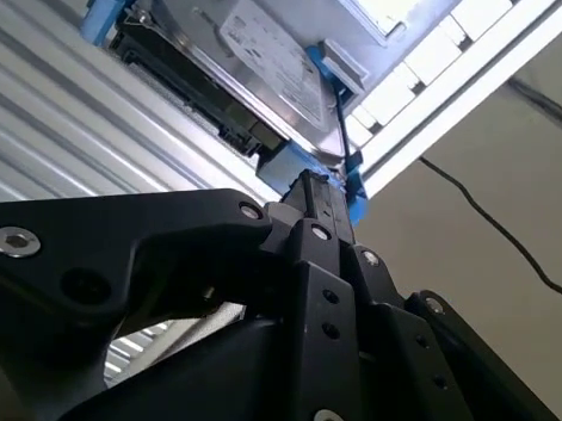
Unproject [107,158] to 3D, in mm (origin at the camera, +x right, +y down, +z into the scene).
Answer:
(-126, -38, 351)

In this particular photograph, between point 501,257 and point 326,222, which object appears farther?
point 501,257

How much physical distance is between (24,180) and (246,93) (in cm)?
26.5

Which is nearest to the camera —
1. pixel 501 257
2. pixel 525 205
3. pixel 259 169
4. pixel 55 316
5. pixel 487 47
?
pixel 55 316

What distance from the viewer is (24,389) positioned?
0.065 m

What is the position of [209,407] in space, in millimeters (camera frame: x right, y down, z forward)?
(-10, 29, 69)

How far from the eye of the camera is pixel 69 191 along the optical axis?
0.366 metres

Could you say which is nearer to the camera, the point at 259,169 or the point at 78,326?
the point at 78,326

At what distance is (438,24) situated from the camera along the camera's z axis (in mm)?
288

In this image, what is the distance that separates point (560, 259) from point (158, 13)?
1.528m

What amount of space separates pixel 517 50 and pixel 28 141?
1.119ft

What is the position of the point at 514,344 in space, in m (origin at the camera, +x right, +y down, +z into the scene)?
(0.807, 0.461, 1.584)

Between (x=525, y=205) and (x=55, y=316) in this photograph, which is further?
(x=525, y=205)

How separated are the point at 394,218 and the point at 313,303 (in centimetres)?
127.4

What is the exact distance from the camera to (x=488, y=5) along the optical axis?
288 millimetres

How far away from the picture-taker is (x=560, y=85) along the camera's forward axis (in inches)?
44.27

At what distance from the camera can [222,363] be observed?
0.078 metres

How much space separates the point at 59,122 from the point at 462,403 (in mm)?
331

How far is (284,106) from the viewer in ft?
0.602

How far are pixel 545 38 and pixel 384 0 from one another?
0.370 feet

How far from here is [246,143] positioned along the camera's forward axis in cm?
17.4

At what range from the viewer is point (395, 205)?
130.2 cm

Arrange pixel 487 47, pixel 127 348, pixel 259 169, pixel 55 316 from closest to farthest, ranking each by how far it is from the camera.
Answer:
pixel 55 316 < pixel 259 169 < pixel 487 47 < pixel 127 348
